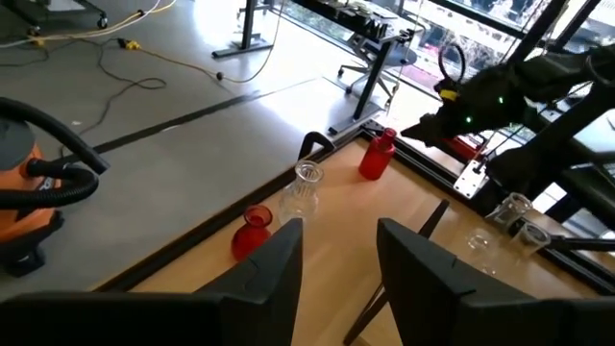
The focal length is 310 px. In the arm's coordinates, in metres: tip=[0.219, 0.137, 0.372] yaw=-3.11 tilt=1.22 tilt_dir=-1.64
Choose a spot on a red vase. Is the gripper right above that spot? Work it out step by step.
Red vase: pixel (251, 235)
Going straight down, the gripper lands: below the picture
Gap right in the picture ≈ -0.022 m
Gap up in the picture ≈ 0.237 m
Picture right, in the arm's axes = (cos(yaw), sin(yaw)) = (cos(-3.11), sin(-3.11)) = (-1.000, -0.032)
Picture up, in the arm's axes = (-sin(yaw), cos(yaw)) = (0.032, -1.000)
Move = gap right × picture right + gap up × picture up = -0.022 × (-1.000, -0.032) + 0.237 × (0.032, -1.000) = (0.030, -0.236) m
New position = tip + move = (0.219, 0.137) + (0.030, -0.236) = (0.249, -0.099) m
Length of the move = √(0.030² + (-0.236)²) = 0.238 m
Lined up (within 0.02 m)? 0.238 ≥ 0.02, so no
